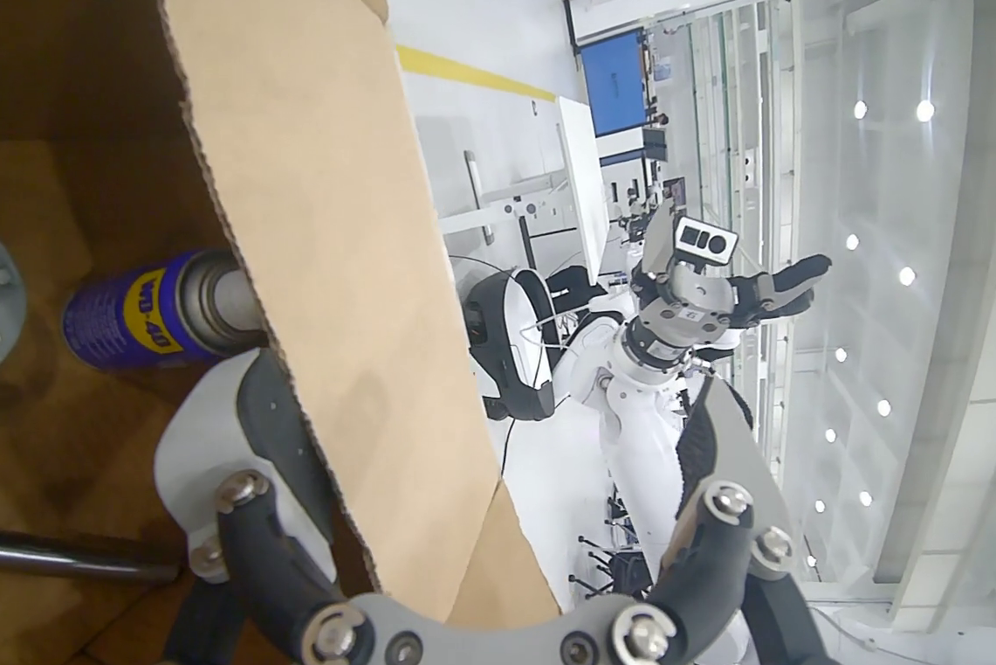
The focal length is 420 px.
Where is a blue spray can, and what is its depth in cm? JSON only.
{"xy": [143, 320], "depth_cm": 15.4}
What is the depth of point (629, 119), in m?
6.326
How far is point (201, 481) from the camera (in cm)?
7.6
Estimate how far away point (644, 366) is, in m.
0.418
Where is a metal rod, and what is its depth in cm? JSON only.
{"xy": [58, 552], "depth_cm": 16.1}
